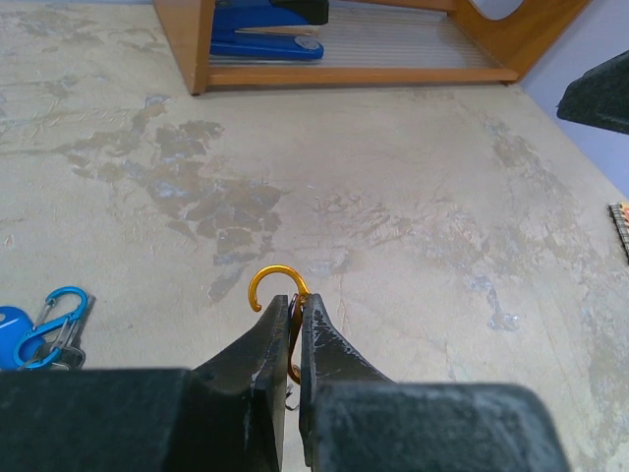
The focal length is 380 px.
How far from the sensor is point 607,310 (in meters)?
0.396

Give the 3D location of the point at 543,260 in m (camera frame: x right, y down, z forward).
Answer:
(0.238, 0.022, 0.403)

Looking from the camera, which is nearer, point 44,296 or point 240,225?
point 44,296

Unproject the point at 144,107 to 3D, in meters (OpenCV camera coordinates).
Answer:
(-0.153, -0.115, 0.332)

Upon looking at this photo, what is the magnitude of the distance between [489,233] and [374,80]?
21.5 cm

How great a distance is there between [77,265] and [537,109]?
0.632m

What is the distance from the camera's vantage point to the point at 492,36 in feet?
1.918

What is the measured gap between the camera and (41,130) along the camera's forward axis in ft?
0.943

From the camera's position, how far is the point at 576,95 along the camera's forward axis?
0.428ft

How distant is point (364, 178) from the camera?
0.376 m

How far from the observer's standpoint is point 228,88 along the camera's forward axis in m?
0.378

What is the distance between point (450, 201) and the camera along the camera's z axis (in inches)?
15.84

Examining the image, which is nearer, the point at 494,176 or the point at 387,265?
the point at 387,265

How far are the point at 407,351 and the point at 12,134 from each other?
1.105ft

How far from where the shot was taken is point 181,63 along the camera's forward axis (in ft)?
1.169

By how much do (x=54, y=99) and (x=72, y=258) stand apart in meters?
0.147

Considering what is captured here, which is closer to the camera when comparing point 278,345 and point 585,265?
point 278,345
